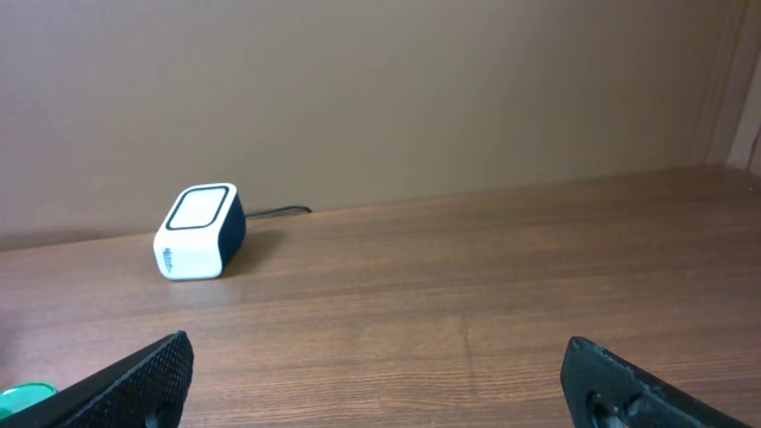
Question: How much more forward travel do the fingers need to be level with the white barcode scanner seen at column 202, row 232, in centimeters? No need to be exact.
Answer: 35 centimeters

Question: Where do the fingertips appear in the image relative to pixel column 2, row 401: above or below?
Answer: above

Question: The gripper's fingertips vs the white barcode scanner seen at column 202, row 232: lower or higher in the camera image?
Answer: lower

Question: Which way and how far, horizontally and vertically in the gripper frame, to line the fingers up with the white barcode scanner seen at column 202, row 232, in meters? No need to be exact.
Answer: left by 0.22 meters / down by 0.15 meters

